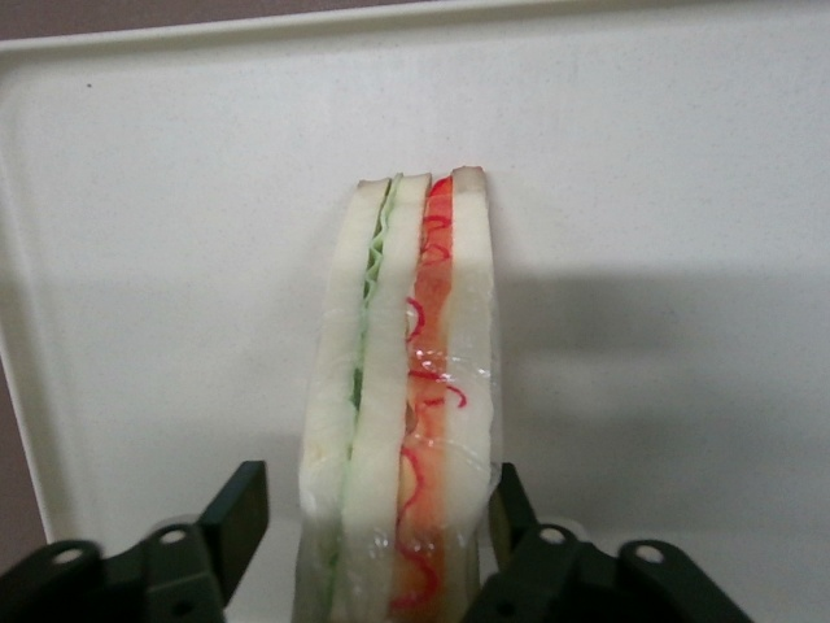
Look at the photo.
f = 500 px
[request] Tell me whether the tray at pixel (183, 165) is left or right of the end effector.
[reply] Left
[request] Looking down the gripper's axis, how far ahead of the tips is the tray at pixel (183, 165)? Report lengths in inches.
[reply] 1.9 inches
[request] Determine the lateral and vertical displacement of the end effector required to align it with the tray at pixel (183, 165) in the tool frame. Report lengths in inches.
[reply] Left 3.1 inches and up 4.1 inches
